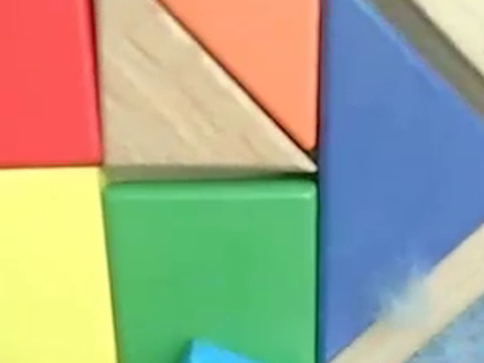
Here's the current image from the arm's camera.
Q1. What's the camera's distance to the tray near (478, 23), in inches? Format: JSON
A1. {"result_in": 4}

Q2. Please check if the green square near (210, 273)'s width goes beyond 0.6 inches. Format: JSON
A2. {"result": true}

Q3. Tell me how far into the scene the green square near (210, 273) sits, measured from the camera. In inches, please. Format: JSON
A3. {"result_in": 5}

